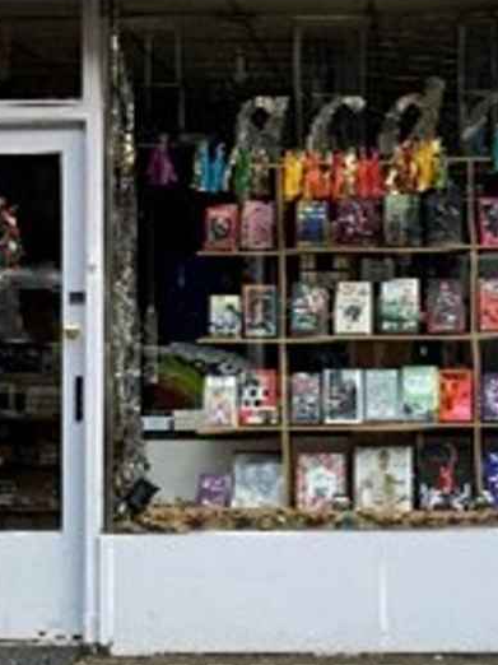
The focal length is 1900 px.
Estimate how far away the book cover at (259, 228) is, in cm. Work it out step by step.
Opposite edges: (257, 200), (257, 251)
Actual size ≈ 21.9 cm
Apparent size = 251 - 200 = 51 px
Depth = focal length × actual size / apparent size = 1900 × 21.9 / 51 = 815.9 cm
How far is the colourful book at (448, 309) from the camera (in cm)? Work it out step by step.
Opposite edges: (445, 278), (445, 334)
Actual size ≈ 23.9 cm
Apparent size = 334 - 278 = 56 px
Depth = focal length × actual size / apparent size = 1900 × 23.9 / 56 = 810.9 cm
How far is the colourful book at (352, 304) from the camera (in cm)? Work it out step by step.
Opposite edges: (352, 280), (352, 335)
Actual size ≈ 23.5 cm
Apparent size = 335 - 280 = 55 px
Depth = focal length × actual size / apparent size = 1900 × 23.5 / 55 = 811.8 cm
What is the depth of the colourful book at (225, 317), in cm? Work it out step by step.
Opposite edges: (225, 294), (225, 340)
Actual size ≈ 19.8 cm
Apparent size = 340 - 294 = 46 px
Depth = focal length × actual size / apparent size = 1900 × 19.8 / 46 = 817.8 cm
